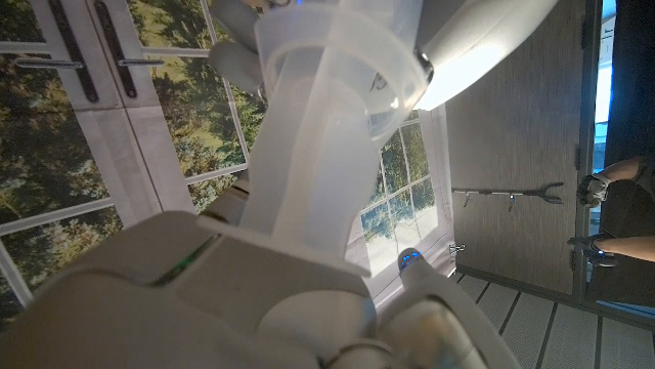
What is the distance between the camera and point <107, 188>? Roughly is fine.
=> I'd say 34 cm.
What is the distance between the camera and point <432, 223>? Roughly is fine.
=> I'd say 90 cm.
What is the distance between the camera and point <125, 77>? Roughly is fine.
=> I'd say 35 cm.
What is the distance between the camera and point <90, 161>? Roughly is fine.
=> I'd say 33 cm.
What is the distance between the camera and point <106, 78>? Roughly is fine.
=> I'd say 33 cm.
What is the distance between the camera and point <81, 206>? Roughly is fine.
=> I'd say 33 cm.
